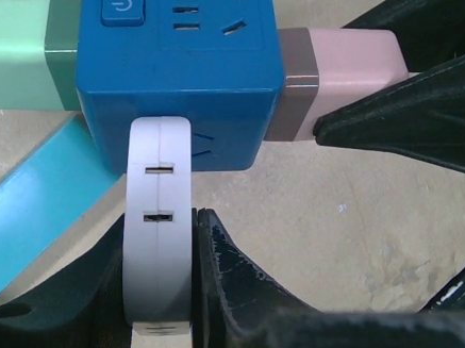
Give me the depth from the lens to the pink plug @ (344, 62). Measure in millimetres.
I'd estimate 148 millimeters.

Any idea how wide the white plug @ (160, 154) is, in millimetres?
Probably around 16 millimeters.

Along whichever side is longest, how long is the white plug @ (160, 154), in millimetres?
55 millimeters or so.

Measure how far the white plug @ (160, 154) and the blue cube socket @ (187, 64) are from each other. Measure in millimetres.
I get 29 millimeters.

